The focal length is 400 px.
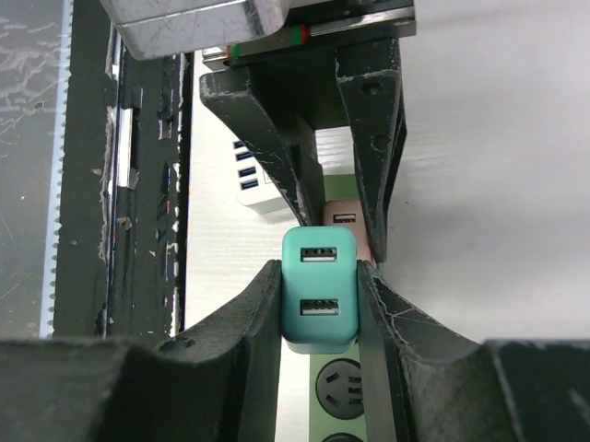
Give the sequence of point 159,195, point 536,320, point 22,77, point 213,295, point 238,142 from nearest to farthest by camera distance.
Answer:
1. point 536,320
2. point 238,142
3. point 213,295
4. point 159,195
5. point 22,77

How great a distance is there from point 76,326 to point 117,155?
0.146m

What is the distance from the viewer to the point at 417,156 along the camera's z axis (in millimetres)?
281

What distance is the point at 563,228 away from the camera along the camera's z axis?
0.811ft

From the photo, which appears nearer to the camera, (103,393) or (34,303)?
(103,393)

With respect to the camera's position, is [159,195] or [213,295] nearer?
[213,295]

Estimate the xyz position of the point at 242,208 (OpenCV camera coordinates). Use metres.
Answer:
(-0.040, -0.010, 0.314)

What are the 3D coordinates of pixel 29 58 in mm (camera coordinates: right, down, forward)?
(-250, -154, 394)

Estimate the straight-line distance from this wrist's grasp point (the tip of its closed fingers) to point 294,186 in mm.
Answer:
53

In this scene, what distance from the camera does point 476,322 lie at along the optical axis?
255 mm

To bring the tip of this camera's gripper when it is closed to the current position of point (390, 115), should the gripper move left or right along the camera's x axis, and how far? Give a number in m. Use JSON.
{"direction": "right", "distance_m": 0.027}

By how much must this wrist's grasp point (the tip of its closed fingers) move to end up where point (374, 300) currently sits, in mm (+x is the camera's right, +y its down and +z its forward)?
(11, 3, -50)

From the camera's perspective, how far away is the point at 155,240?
33.0cm

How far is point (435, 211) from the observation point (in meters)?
0.272

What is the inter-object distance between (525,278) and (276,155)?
187mm

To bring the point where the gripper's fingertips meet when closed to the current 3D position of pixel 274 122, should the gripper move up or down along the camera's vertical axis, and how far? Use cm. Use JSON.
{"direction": "up", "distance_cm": 5.8}

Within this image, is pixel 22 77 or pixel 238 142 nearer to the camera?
pixel 238 142

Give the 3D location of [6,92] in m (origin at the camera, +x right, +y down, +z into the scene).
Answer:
(-0.272, -0.122, 0.396)

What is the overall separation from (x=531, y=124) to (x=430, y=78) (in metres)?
0.078

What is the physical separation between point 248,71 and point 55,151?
29.6 cm

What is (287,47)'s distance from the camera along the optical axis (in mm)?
142

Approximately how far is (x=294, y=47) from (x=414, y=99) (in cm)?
17.2

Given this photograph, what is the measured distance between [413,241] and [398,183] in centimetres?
4.3

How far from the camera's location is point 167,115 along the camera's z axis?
34.2 cm

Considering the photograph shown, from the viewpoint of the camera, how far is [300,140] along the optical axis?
19.1 cm

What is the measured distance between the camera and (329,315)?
0.126 metres

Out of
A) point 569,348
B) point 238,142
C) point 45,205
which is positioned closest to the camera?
point 569,348
